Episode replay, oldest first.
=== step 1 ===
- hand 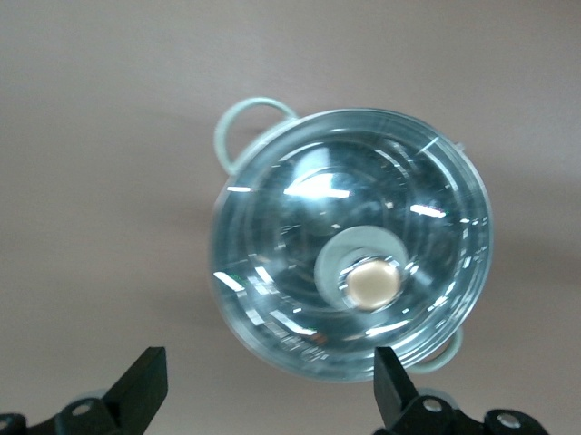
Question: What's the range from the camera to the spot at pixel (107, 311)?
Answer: 43.0 cm

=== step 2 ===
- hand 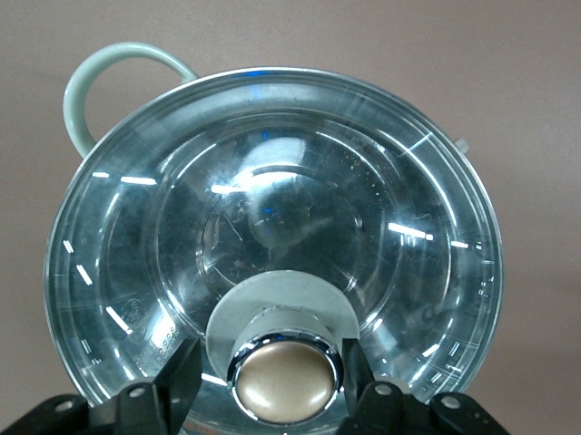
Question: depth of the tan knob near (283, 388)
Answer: 13.3 cm

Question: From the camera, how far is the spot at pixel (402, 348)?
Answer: 21.6 cm

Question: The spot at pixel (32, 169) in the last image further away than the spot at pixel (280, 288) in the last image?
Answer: Yes

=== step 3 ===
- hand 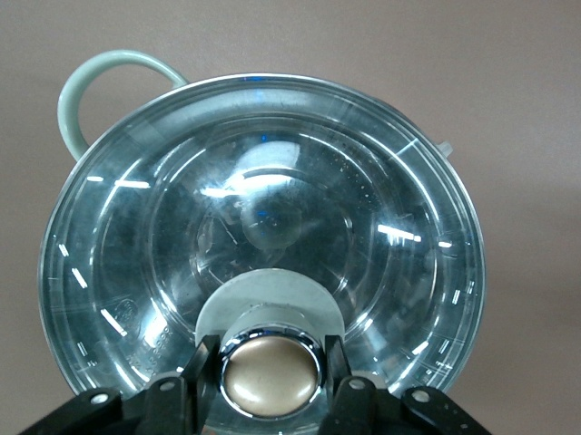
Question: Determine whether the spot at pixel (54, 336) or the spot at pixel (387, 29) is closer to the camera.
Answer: The spot at pixel (54, 336)

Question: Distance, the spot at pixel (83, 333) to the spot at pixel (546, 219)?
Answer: 40.1 cm

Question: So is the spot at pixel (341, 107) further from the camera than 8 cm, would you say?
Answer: Yes

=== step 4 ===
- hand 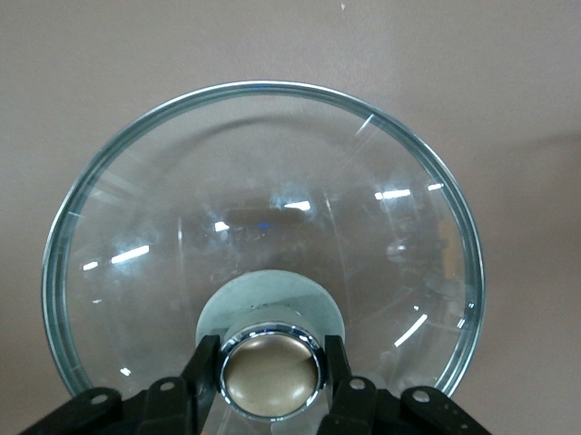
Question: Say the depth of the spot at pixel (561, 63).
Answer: 23.7 cm

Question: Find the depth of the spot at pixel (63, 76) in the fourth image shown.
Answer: 22.2 cm

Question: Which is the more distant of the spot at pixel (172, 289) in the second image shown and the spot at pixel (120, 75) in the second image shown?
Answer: The spot at pixel (120, 75) in the second image shown

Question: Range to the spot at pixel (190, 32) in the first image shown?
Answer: 37.2 cm

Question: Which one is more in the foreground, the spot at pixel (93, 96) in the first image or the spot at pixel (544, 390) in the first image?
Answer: The spot at pixel (93, 96) in the first image

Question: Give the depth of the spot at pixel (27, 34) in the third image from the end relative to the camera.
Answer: 26.9 cm

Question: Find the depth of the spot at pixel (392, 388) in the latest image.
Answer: 23.5 cm

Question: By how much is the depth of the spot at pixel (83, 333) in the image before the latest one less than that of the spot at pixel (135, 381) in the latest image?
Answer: 3.8 cm

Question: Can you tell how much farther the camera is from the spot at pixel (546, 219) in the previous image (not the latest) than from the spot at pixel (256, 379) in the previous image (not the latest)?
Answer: 20.5 cm

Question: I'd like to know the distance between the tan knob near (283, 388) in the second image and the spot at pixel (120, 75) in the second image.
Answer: 27.0 cm

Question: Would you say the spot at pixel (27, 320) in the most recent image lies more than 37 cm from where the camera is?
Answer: No

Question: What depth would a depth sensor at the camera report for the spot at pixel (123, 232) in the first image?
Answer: 41.1 cm

